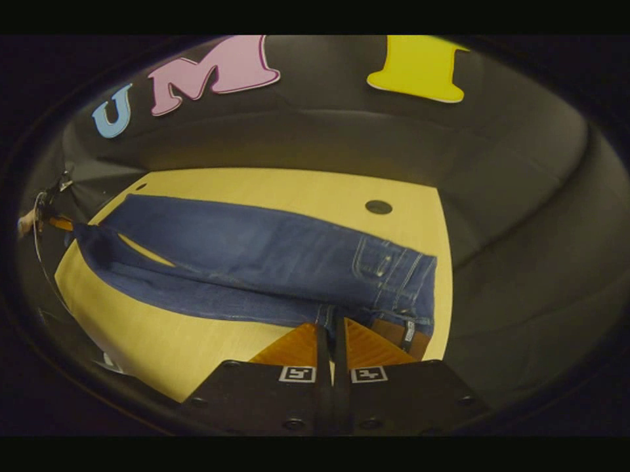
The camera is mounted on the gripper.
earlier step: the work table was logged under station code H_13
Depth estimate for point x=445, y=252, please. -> about 30.2 centimetres
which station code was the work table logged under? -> station code H_13
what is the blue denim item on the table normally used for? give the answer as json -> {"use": "worn on the legs as clothing"}
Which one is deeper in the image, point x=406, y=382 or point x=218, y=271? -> point x=218, y=271
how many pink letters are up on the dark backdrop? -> just one
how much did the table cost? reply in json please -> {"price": null, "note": "can't tell from the photo"}
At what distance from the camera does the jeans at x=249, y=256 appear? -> about 29.1 centimetres
